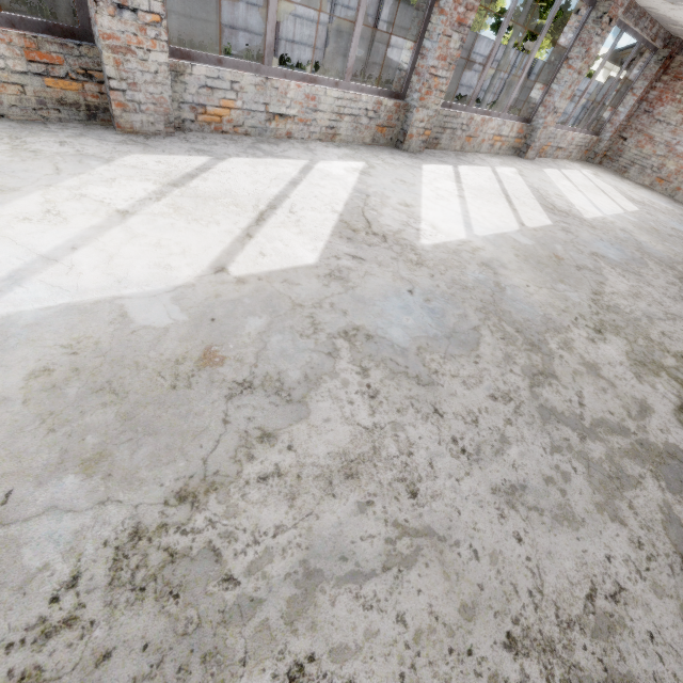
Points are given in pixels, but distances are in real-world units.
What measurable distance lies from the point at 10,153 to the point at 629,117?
14.9m

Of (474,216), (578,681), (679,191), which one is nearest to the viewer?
(578,681)

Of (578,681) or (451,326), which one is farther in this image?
(451,326)

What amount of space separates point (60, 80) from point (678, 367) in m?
6.56

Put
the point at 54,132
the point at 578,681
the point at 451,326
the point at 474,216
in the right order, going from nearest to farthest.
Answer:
the point at 578,681
the point at 451,326
the point at 54,132
the point at 474,216

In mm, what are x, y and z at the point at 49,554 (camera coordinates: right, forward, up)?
(-1012, 1184, -738)

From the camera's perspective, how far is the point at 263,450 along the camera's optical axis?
163 cm

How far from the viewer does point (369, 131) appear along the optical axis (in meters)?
5.81

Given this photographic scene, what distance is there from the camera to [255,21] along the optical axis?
51.6 feet

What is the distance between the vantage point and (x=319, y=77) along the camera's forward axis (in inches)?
191

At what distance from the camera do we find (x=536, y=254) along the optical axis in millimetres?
4305

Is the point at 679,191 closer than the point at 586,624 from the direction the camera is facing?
No

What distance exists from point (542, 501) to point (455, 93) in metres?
31.0

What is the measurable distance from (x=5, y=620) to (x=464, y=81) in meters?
32.6

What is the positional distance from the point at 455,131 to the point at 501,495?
7409 mm

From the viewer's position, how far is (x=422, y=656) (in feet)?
4.07

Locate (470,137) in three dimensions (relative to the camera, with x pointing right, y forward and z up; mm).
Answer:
(2759, 7328, 4385)

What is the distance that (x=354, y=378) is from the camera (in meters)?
2.10

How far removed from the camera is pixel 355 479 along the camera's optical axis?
165 cm

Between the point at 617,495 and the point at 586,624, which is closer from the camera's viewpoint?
the point at 586,624

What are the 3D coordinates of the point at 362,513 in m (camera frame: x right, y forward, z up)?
(0.09, 1.54, -0.78)

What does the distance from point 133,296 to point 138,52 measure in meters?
3.00

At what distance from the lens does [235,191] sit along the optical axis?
3.46 metres
